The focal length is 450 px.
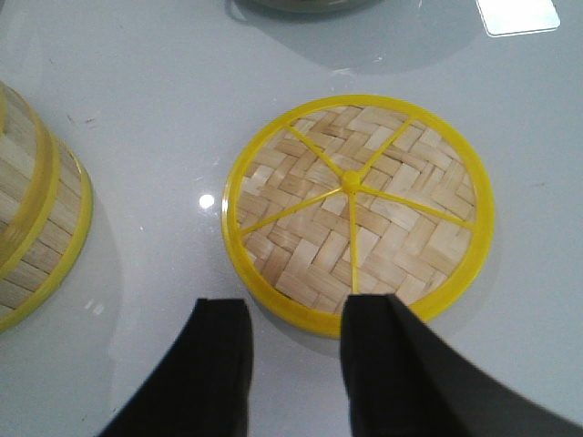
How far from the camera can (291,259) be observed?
0.340m

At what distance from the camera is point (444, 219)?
0.343 meters

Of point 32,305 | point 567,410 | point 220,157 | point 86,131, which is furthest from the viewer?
point 86,131

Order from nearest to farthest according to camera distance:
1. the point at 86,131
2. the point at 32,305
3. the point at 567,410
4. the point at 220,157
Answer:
1. the point at 567,410
2. the point at 32,305
3. the point at 220,157
4. the point at 86,131

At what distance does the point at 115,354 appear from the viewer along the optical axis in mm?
351

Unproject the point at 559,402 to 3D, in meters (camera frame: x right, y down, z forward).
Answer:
(0.183, 0.131, 0.304)

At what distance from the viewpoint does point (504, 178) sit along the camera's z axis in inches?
15.12

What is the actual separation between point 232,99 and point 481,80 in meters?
0.243

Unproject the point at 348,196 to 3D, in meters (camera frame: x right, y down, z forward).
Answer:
(0.046, -0.009, 0.347)

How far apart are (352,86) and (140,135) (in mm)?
216

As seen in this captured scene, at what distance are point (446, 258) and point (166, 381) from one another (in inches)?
11.56

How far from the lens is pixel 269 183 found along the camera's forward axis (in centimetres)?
37.3

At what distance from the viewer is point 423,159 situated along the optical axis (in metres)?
0.366

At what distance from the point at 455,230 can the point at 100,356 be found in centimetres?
29.0

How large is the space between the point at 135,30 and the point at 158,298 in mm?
323

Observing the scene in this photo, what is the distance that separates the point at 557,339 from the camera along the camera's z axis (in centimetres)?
32.2

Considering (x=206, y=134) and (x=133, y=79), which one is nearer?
(x=206, y=134)

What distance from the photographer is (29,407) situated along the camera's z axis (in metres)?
0.340

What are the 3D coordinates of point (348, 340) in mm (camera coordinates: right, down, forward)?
(12, 27, 94)

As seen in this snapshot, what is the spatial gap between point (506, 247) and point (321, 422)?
0.642ft

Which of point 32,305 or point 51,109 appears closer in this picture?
point 32,305

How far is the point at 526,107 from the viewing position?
0.414 metres

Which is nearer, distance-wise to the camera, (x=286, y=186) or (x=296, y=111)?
(x=286, y=186)
